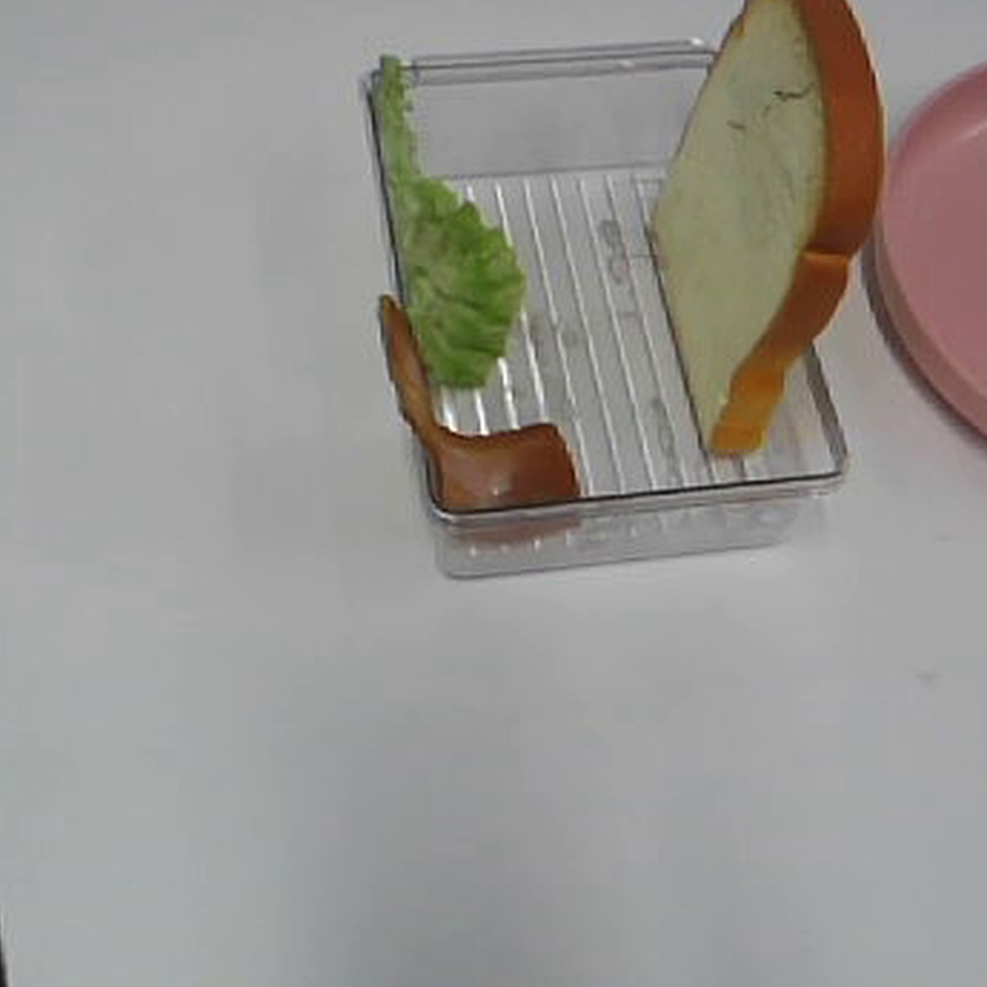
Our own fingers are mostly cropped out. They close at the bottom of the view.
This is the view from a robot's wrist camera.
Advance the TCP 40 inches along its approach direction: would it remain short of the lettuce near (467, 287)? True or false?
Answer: False.
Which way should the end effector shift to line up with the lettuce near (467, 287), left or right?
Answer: Left, as far as I can tell.
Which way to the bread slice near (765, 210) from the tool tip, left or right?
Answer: Pretty sure it's right.
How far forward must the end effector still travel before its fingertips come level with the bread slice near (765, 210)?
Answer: I'd say 0.339 metres.
